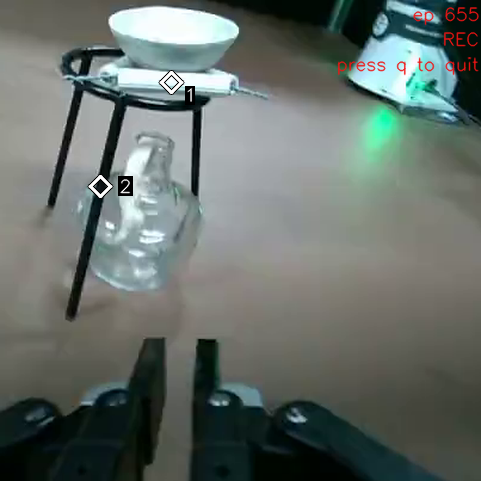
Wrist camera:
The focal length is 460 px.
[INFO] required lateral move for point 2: left
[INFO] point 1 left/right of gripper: left
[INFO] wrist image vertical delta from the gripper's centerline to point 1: up 0.104 meters
